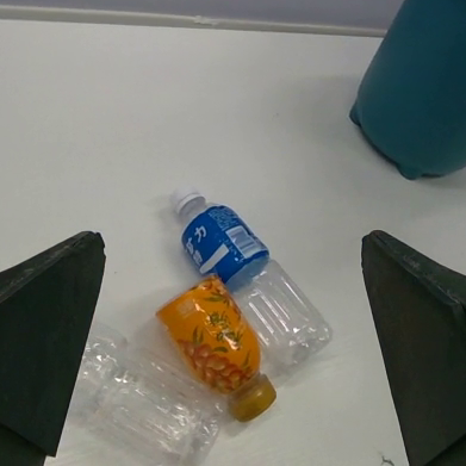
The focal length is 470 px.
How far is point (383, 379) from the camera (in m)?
0.465
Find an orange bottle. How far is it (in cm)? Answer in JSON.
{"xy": [217, 343], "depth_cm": 37.1}
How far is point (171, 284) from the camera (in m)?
0.454
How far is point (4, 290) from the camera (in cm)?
9.5
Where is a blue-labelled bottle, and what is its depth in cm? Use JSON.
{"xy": [219, 244], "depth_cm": 43.4}
